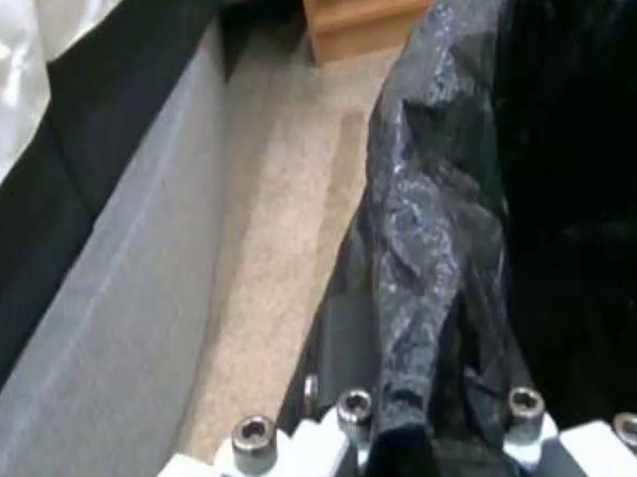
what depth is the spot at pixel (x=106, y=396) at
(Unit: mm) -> Roughly 472 mm.
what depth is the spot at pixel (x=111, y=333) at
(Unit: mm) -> Roughly 486 mm.
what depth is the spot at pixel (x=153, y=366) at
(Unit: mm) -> Roughly 544 mm.
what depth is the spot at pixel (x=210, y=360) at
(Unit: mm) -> Roughly 644 mm.
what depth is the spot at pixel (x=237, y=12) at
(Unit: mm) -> Roughly 1438 mm.
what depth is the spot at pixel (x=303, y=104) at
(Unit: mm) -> Roughly 1038 mm.
